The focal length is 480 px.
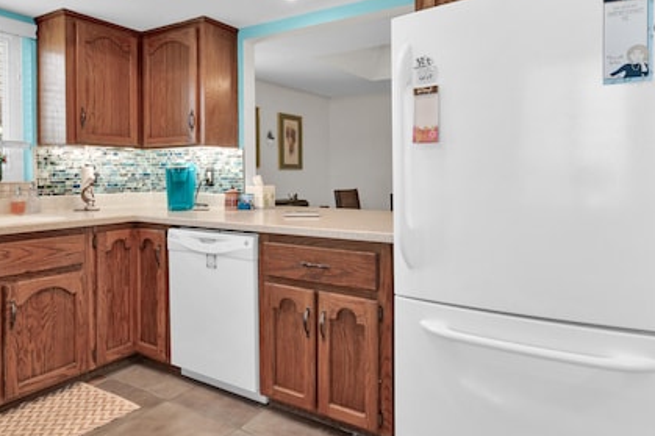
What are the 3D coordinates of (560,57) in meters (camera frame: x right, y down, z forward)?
(0.63, -0.44, 1.34)

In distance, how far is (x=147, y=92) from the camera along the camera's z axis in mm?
3219

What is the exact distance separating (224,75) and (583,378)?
104 inches

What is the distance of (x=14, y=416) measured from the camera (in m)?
2.11

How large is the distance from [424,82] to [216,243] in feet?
4.16

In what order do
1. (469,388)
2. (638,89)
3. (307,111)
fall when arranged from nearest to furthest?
(638,89), (469,388), (307,111)

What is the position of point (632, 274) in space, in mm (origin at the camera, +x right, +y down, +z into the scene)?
(766, 137, 1315)

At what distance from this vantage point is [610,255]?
1328mm

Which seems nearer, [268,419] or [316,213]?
[268,419]

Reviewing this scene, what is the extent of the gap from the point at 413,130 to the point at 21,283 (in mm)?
1882

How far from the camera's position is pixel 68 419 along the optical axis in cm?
212

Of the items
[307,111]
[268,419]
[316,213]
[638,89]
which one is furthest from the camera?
[307,111]

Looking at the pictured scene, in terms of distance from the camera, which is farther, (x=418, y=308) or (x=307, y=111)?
(x=307, y=111)

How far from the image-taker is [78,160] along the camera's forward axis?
3063 millimetres

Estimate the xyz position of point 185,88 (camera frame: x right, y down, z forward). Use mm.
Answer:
(-954, -869, 3067)

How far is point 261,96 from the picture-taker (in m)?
6.06

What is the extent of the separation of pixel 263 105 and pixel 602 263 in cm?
522

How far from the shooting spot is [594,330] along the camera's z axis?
1373 mm

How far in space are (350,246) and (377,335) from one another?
36cm

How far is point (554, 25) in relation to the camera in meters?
1.34

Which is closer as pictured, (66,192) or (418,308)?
(418,308)

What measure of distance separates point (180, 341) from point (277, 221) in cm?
83

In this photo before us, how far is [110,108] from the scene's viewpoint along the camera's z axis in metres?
3.03
